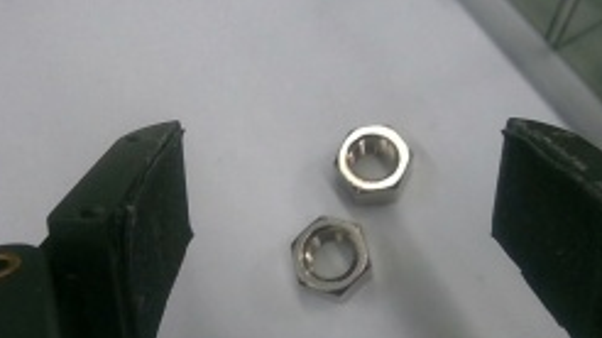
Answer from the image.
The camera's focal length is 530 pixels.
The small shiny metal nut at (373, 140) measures 2.1 cm across.
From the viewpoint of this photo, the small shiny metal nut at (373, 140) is 16.1 cm away.
